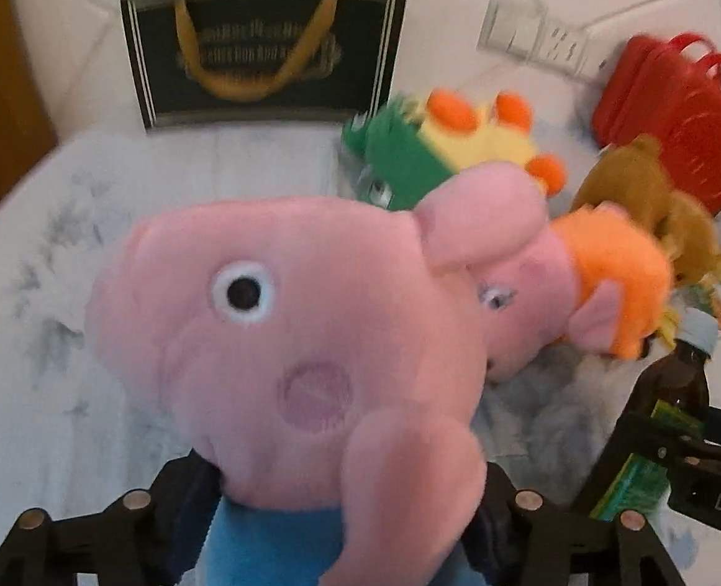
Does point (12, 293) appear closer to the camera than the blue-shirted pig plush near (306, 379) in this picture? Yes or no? No
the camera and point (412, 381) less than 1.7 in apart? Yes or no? No
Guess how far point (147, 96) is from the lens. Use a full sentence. The range from the camera to point (147, 96) is 32.7 cm.
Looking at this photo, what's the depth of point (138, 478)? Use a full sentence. The camera is separated from point (138, 478) by 17.8 cm.
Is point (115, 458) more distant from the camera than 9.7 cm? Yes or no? Yes
